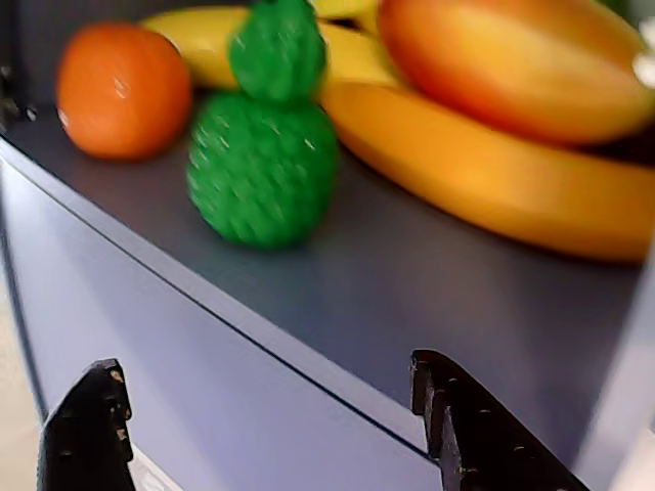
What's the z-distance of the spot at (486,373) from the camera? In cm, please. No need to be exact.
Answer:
Approximately 17 cm.
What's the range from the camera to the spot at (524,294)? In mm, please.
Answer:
The depth is 199 mm.
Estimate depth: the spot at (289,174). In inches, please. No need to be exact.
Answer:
7 in from the camera.
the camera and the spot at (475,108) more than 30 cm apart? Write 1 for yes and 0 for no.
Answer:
0
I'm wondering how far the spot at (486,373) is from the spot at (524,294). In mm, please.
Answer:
Just about 39 mm.
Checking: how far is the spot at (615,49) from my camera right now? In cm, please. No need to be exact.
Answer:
Its depth is about 20 cm.
